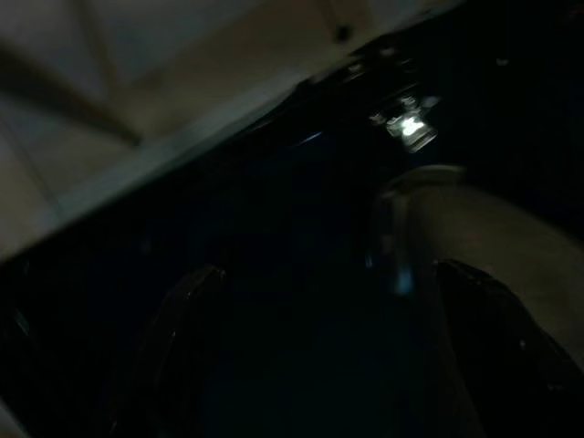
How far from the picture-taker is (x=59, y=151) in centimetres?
76.4

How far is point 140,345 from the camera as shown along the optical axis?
7.2cm

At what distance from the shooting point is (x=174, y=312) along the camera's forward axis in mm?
82

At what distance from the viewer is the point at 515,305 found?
81 mm

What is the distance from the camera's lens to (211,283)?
96 millimetres

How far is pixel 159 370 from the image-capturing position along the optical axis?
2.70 inches

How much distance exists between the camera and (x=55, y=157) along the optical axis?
0.766 m

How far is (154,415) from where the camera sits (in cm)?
6.1

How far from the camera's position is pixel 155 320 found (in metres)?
0.078
